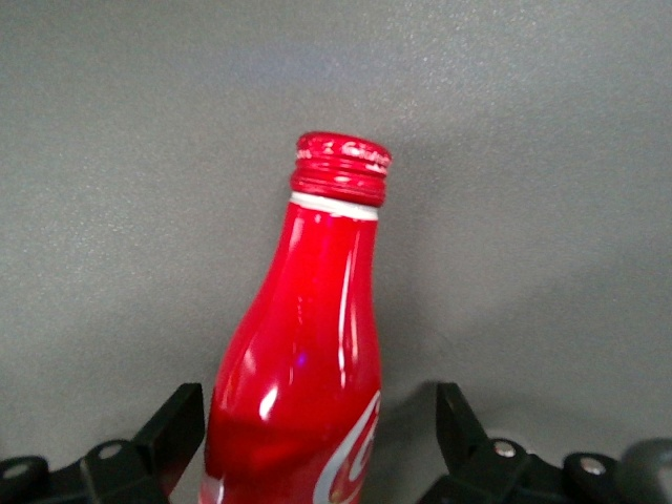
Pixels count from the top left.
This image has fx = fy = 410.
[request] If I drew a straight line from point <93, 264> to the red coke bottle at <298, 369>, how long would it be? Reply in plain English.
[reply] The distance separating point <93, 264> and the red coke bottle at <298, 369> is roughly 3.6 in.
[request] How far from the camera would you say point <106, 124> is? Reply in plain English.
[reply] The camera is separated from point <106, 124> by 5.6 in.
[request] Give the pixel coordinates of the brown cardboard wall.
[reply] I can't find the brown cardboard wall in this picture.
